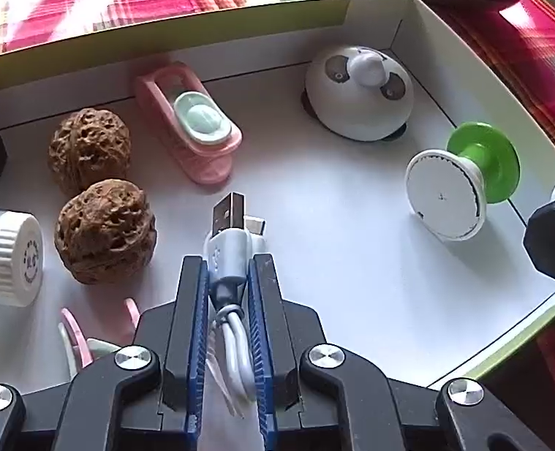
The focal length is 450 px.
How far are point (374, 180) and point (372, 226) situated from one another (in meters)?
0.020

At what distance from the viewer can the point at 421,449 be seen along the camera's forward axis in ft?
0.241

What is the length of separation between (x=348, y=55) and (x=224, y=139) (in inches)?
2.70

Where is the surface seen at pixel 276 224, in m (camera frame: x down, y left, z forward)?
(0.000, 0.000, 0.151)

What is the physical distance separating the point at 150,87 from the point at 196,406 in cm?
10.8

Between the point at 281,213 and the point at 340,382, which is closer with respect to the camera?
the point at 340,382

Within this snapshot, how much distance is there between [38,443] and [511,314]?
0.151 meters

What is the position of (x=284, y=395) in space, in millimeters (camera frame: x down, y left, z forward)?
(31, -2, 78)

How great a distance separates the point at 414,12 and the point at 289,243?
0.410 ft

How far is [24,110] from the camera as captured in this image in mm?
146

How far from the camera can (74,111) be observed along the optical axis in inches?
6.24

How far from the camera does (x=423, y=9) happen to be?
0.180m

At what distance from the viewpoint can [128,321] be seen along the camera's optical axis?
0.410 feet

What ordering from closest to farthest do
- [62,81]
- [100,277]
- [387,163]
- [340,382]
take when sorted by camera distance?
[340,382]
[100,277]
[62,81]
[387,163]

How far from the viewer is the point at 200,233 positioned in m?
0.144

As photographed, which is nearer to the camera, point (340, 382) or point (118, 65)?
point (340, 382)

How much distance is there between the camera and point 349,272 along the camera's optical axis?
0.482ft

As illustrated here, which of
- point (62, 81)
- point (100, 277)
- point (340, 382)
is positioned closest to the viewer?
point (340, 382)

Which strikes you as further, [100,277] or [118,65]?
[118,65]

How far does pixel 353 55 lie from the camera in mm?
169

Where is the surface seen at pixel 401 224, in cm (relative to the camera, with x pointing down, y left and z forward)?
(0.0, -4.5, 16.0)

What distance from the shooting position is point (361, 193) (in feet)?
0.536
